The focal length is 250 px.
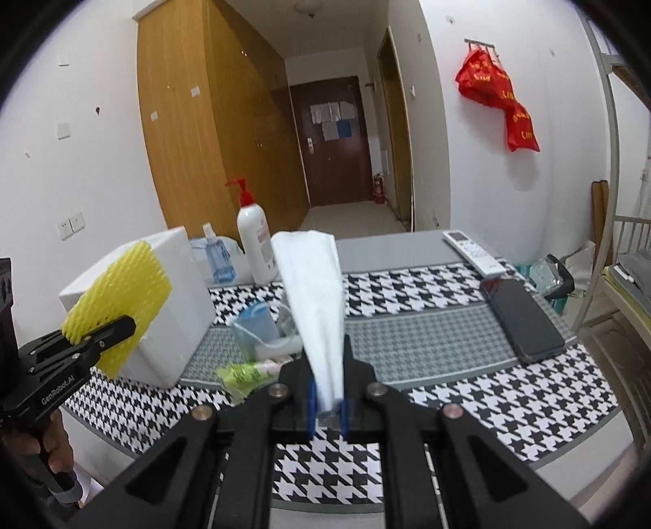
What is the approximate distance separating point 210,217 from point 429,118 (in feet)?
5.024

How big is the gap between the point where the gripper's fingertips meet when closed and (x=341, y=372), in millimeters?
39

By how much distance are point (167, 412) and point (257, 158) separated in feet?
6.672

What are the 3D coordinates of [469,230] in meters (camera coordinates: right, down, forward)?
(0.838, -0.272, 1.269)

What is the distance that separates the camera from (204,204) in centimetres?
144.4

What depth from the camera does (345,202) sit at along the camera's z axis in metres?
3.889

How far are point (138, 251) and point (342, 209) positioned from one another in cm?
360.2

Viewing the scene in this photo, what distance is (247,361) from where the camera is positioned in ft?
0.826

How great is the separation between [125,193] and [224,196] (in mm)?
676

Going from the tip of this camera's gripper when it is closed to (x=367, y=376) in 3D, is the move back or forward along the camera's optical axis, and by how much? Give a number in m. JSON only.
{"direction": "back", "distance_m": 0.043}

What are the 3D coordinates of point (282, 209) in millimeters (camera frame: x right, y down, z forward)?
(-443, -693, 2467)

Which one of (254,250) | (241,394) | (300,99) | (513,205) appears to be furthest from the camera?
(300,99)

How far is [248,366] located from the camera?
233 mm

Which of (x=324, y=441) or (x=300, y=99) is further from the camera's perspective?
(x=300, y=99)

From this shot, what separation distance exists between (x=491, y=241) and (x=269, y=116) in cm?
231.5

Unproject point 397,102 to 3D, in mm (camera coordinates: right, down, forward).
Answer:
(767, -1860, 2106)

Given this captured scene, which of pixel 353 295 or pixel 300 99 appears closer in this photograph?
pixel 353 295

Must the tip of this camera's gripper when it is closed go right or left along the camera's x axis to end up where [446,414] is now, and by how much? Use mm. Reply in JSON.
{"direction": "right", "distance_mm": 34}

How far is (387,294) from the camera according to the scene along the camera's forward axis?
0.376m

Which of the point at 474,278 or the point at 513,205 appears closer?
the point at 474,278

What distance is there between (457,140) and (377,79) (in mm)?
2118

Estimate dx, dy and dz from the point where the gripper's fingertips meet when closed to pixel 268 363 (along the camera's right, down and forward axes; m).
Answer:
(-0.059, 0.051, 0.108)

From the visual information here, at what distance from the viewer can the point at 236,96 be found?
1.408 m

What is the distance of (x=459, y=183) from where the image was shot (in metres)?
1.147

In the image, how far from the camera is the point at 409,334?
0.295 metres

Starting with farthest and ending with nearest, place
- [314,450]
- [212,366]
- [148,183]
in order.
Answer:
[148,183]
[212,366]
[314,450]

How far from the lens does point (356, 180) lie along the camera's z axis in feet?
12.098
